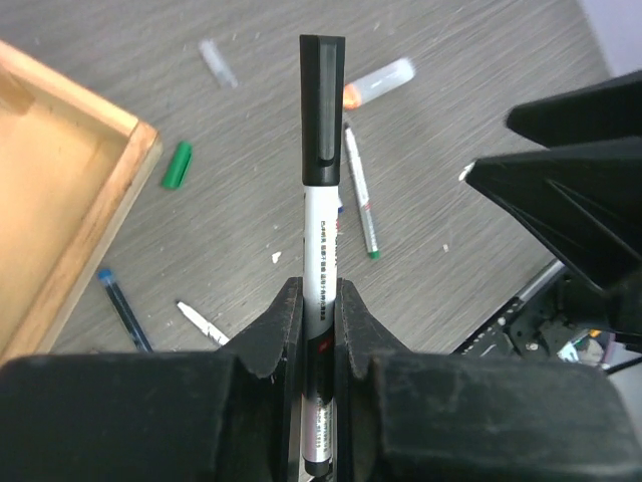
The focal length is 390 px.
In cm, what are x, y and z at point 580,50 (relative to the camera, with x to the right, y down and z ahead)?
(33.4, -24.7, 50.2)

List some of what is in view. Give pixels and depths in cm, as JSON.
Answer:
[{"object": "pale wooden tray", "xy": [60, 171], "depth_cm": 29.9}]

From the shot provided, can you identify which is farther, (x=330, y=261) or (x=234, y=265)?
(x=234, y=265)

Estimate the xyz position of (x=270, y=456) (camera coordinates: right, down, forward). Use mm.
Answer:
(-9, 37, 68)

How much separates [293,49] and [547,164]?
28.4cm

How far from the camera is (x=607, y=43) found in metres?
0.53

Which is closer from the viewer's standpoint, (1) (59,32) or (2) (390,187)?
(1) (59,32)

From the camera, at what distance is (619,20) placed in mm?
521

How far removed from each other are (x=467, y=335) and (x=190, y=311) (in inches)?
11.42

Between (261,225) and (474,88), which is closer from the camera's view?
(261,225)

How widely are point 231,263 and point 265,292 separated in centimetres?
4.0

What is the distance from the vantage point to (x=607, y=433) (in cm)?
3.1

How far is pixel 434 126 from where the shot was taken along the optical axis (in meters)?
0.42

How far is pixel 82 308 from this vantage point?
30.6cm

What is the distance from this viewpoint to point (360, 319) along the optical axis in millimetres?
101

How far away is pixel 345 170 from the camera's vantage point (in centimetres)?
38.5

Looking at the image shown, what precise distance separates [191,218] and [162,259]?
0.137ft

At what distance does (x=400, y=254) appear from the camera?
40.2cm
